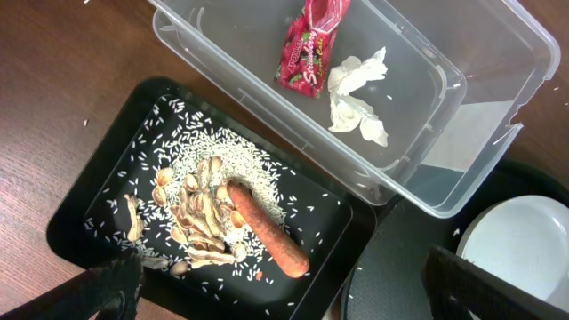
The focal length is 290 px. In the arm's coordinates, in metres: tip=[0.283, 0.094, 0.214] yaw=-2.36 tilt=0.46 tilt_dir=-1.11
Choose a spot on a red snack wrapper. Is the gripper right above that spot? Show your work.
Red snack wrapper: pixel (307, 49)
Where the gripper would land: (252, 186)
Error right in the picture: about 0.054 m
Error up in the picture: about 0.144 m
Picture right, in the arm's axes = (cos(yaw), sin(yaw)) = (cos(-2.36), sin(-2.36)) = (-0.710, -0.704)
Picture up, in the arm's axes = (-sin(yaw), cos(yaw)) = (0.704, -0.710)
Move = error right * picture right + error up * picture up = 0.054 * (-0.710, -0.704) + 0.144 * (0.704, -0.710) = (0.063, -0.140) m
Target = tip + move = (0.283, 0.094) + (0.063, -0.140) = (0.346, -0.046) m
Distance to move = sqrt(0.063^2 + (-0.140)^2) = 0.154 m
Lined up (within 0.02 m)? 0.154 >= 0.02, so no
